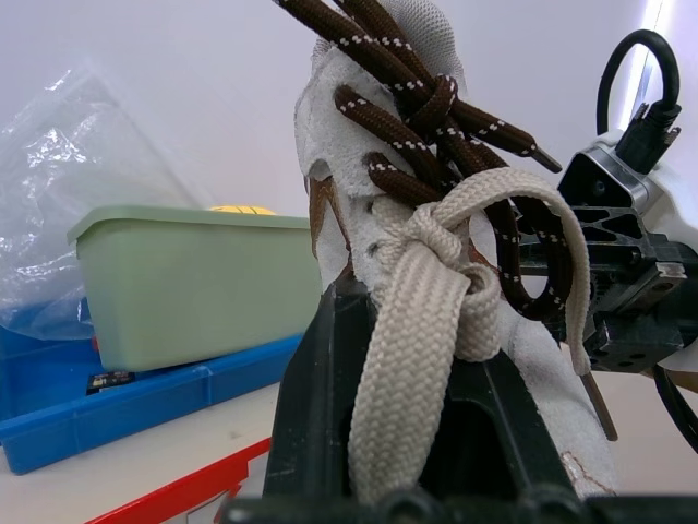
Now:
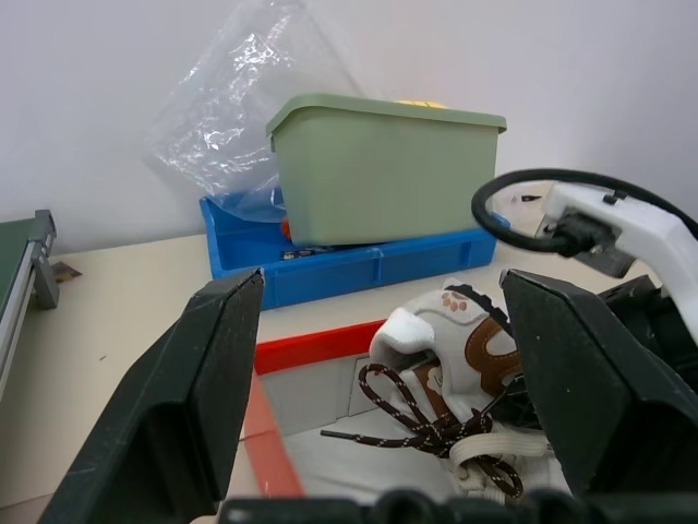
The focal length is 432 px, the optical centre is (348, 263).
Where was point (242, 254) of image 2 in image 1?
[38, 385]
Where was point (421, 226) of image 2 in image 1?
[253, 335]
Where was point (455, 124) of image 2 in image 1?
[282, 229]
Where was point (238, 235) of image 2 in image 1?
[33, 358]
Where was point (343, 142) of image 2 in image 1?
[158, 254]
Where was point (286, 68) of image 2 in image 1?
[95, 166]
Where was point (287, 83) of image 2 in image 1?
[98, 182]
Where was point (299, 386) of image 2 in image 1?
out of view
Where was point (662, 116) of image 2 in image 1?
hidden
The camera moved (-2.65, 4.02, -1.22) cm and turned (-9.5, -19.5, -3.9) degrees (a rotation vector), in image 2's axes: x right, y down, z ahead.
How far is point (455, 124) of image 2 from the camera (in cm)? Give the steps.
Same point in image 1: (282, 229)
Lens distortion: small
Without the rotation = (282, 229) rotated by (9.5, 19.5, 3.9) degrees = (436, 155)
Disparity in y = 155 - 124 = 31 px
Pixels from centre = 155 - 263 = -108 px
Depth = (focal length · move down - pixels from centre · move ahead) / disparity = (432 · 4.02 - (-108) · (-1.22)) / 31 = (1736.64 - 131.76) / 31 = 1604.88 / 31 = 51.8 cm
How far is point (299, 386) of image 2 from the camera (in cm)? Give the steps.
Same point in image 1: out of view, so can't triangulate
Depth by eye ≈ 30.8 cm
